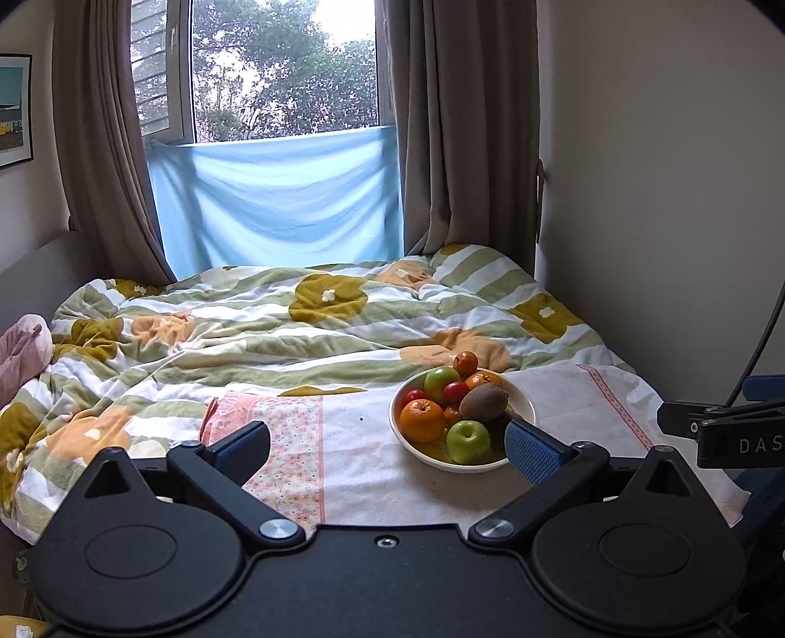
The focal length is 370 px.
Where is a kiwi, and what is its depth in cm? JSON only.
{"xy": [484, 404], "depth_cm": 42.7}
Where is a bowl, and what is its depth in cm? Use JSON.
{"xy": [519, 397], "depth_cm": 49.6}
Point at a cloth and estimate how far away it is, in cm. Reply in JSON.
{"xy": [461, 58], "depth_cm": 106.7}
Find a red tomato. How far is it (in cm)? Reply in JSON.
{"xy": [454, 393], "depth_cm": 47.3}
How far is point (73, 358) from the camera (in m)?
0.79
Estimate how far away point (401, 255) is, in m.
1.64
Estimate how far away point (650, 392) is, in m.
0.47
